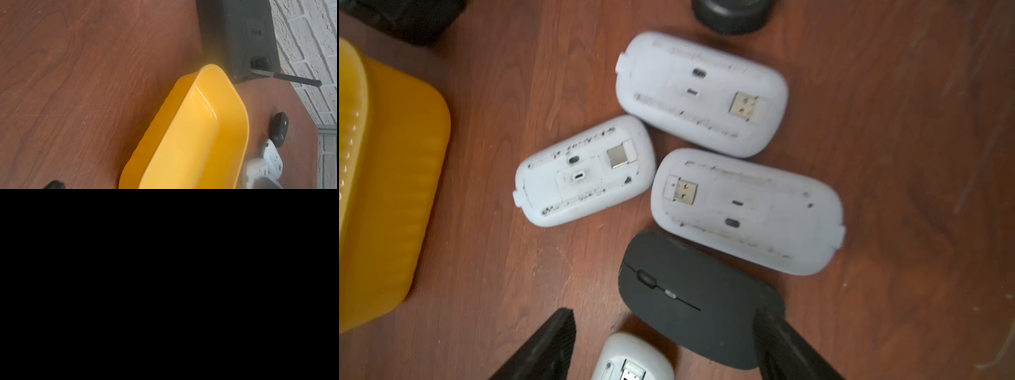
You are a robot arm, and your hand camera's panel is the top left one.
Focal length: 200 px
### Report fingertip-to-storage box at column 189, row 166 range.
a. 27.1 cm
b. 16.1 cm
a. 27.1 cm

